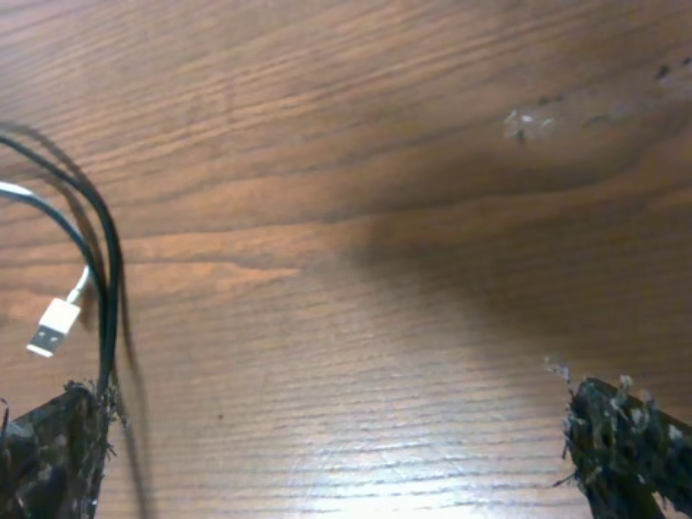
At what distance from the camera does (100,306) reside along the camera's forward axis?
23.8 cm

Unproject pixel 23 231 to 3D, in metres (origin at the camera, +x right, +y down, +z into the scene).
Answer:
(-0.190, -0.017, 0.265)

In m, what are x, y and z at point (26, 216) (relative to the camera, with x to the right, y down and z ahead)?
(-0.189, -0.025, 0.267)

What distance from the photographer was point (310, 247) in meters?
0.210

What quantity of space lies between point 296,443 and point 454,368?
73 millimetres

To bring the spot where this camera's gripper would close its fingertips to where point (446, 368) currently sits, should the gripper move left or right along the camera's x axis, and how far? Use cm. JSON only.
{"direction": "right", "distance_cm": 4.3}

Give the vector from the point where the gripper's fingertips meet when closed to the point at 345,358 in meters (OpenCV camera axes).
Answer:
(0.004, 0.007, 0.101)

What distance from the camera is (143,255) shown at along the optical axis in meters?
0.236

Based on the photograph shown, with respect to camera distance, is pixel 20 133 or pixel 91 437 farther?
pixel 20 133

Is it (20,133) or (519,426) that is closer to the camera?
(519,426)

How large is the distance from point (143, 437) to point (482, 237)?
0.587ft

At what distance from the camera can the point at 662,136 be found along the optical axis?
0.578ft

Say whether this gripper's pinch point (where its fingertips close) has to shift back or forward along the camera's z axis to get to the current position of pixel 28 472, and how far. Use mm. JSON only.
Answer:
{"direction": "back", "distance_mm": 22}

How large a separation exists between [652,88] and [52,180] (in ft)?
0.989

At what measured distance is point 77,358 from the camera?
23.7cm

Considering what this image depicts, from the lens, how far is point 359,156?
211 millimetres

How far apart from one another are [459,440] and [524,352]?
0.041 m

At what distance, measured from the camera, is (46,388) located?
0.239m

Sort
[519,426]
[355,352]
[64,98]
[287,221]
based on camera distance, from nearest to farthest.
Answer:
[519,426]
[355,352]
[287,221]
[64,98]

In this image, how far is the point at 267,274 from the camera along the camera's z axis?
213 mm

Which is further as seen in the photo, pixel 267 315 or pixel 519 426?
pixel 267 315

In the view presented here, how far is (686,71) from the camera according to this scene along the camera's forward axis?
0.178 meters

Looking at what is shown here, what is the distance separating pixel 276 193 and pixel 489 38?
11.6cm

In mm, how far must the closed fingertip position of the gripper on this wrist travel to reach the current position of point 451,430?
99

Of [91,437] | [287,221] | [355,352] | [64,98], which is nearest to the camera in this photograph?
[91,437]

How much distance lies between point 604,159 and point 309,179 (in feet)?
0.395

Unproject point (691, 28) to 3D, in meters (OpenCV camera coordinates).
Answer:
(0.130, -0.087, 0.181)
